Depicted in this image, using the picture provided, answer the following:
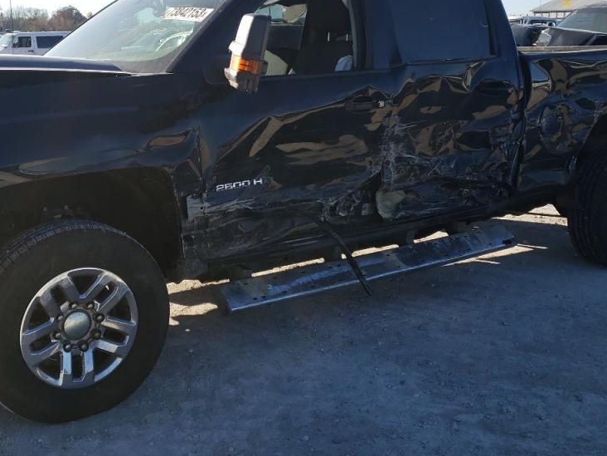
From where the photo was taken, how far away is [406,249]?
16.0ft

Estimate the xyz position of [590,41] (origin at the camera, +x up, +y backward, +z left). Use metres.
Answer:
(2.82, -11.56, -4.28)

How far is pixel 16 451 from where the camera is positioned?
3.10m

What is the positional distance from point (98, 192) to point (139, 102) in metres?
0.53

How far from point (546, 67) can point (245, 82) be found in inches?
100

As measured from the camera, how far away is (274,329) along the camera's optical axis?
4.47 m

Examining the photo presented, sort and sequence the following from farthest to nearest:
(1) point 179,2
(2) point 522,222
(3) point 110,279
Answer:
(2) point 522,222
(1) point 179,2
(3) point 110,279

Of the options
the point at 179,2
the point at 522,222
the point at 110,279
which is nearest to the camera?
the point at 110,279

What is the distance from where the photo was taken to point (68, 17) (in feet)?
170

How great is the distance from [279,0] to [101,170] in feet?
5.54

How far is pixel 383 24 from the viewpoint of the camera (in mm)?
4277

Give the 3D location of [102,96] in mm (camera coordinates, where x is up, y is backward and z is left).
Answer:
(587, -3223, 901)

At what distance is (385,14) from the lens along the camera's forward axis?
14.1 feet

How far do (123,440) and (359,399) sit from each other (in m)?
1.13

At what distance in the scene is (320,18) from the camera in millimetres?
4417

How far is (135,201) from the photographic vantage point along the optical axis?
3.64 metres

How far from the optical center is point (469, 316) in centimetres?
477

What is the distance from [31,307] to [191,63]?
53.5 inches

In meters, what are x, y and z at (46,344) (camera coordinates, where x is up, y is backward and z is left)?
(-0.52, -3.22, 1.14)

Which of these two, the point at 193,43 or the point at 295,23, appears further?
the point at 295,23

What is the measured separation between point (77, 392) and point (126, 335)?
323 mm

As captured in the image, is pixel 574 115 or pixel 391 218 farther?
pixel 574 115

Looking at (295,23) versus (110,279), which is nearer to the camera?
(110,279)
